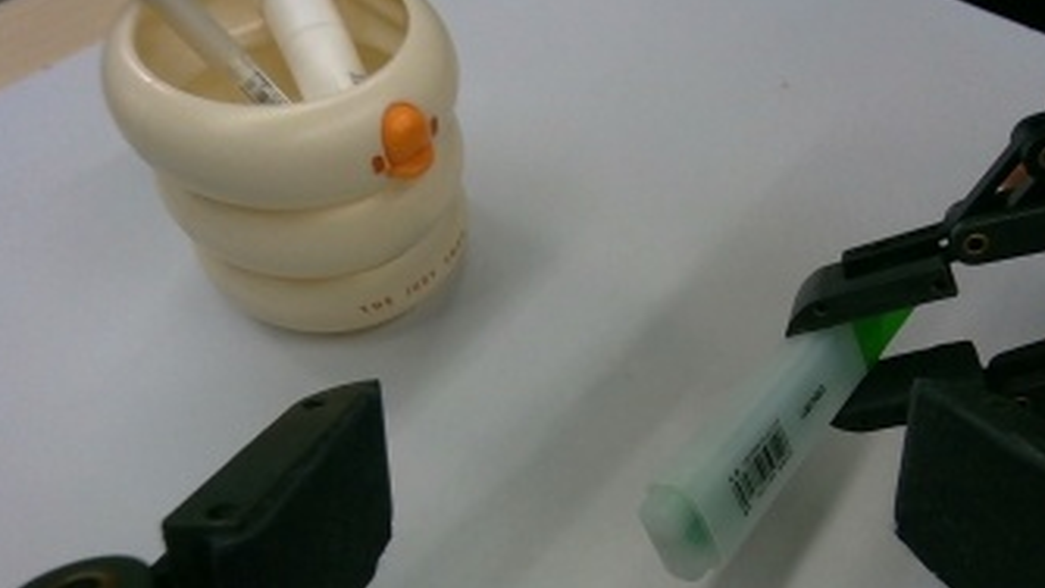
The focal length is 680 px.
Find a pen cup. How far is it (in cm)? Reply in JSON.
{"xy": [311, 195], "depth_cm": 19.4}
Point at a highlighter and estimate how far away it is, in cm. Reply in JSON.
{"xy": [714, 492], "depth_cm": 14.5}
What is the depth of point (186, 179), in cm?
19.2
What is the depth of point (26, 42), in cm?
35.9
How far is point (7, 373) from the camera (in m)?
0.240
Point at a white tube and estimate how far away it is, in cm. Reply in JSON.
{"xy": [317, 35], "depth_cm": 22.0}
